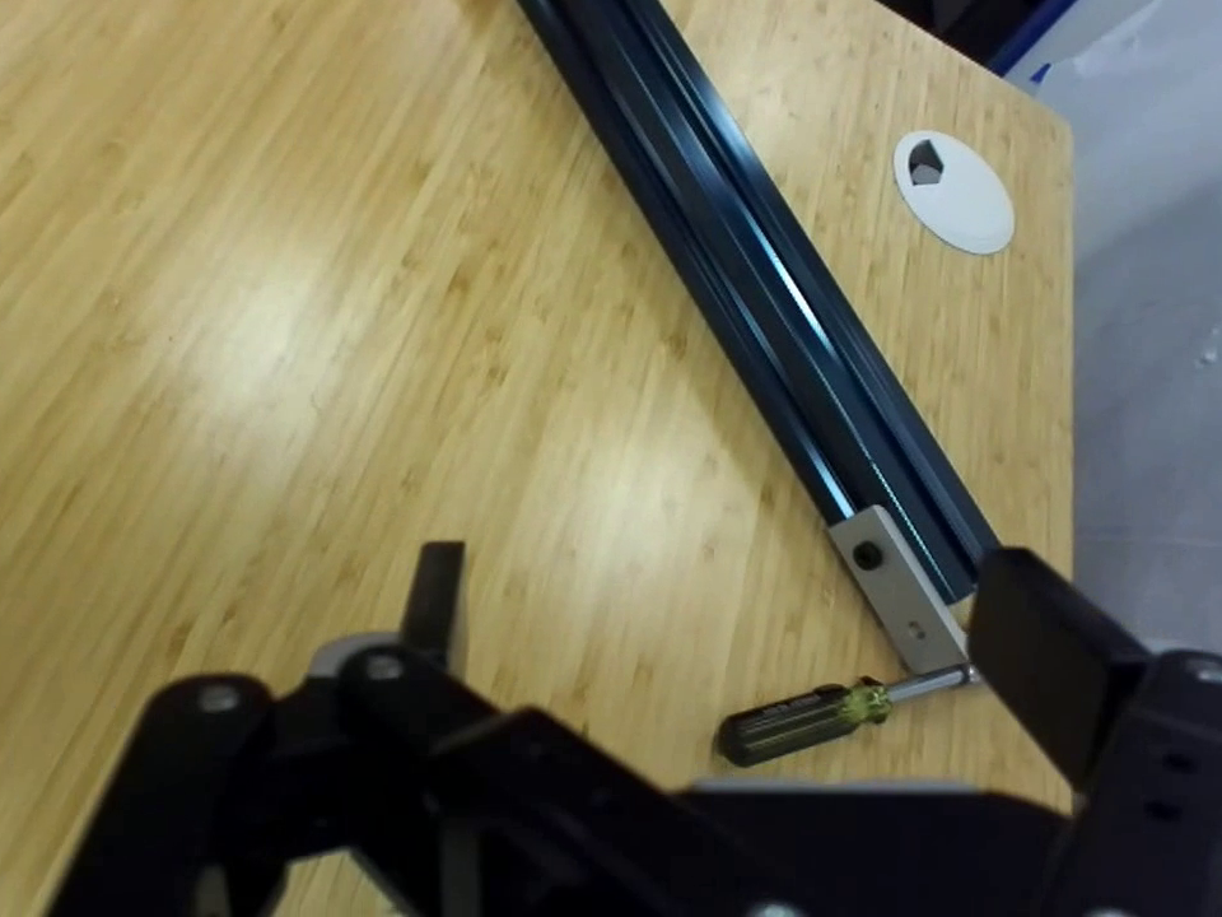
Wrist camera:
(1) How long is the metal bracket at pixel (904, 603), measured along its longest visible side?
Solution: 7.7 centimeters.
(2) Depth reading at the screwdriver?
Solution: 38.4 centimeters.
